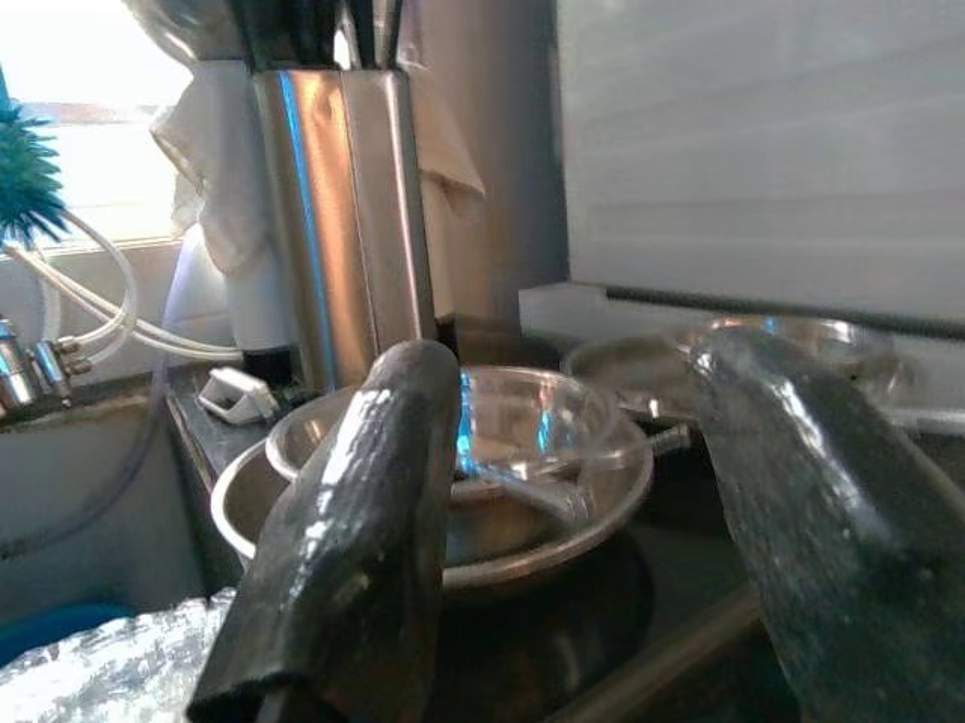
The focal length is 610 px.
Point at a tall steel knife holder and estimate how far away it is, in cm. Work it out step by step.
Location: (340, 139)
Endpoints: (279, 234), (420, 213)
Apparent span = sqrt((420 - 279)^2 + (234 - 213)^2) = 143 px
True span ≈ 10.2 cm
Depth = focal length * true span / apparent span = 610 * 10.2 / 143 = 43.5 cm
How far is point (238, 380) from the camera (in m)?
0.448
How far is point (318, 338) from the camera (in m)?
0.433
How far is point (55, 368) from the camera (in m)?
0.381
